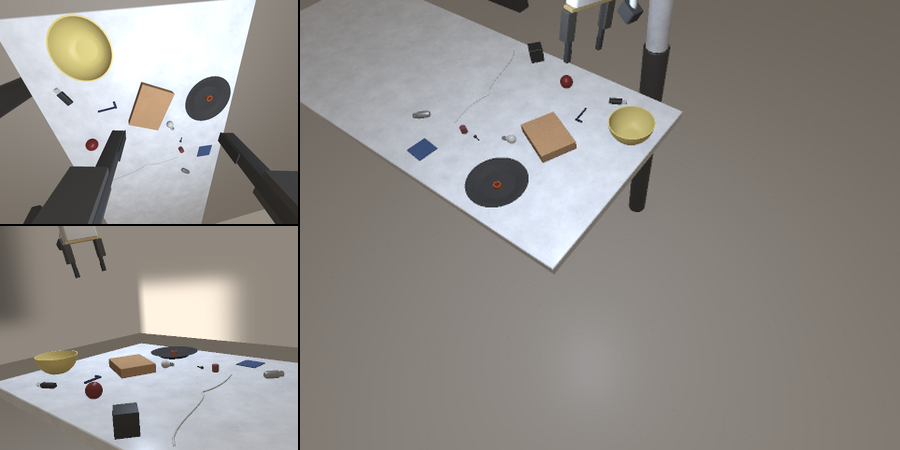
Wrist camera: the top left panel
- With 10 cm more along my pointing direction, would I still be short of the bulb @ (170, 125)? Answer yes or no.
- Yes
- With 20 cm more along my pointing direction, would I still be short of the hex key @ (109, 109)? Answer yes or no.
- Yes
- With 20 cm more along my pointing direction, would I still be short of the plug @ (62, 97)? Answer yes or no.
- Yes
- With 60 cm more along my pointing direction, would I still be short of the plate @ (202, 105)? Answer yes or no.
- No
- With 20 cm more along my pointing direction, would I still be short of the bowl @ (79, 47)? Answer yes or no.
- Yes
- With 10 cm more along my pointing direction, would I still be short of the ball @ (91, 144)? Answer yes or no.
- Yes
